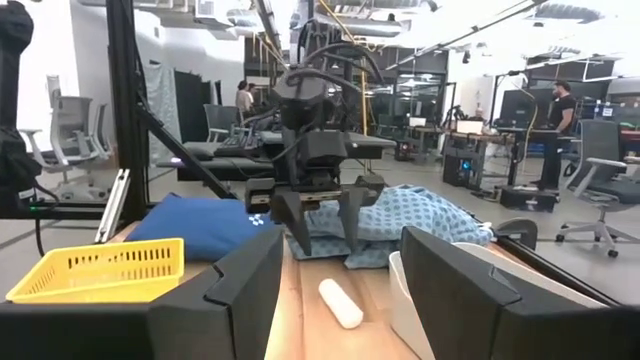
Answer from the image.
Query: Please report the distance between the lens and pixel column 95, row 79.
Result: 4.00m
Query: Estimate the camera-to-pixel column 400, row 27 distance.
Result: 5.06m
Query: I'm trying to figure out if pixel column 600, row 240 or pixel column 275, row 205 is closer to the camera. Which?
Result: pixel column 275, row 205
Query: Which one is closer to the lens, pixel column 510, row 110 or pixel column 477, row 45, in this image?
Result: pixel column 510, row 110
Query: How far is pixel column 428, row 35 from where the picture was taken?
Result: 5.04m
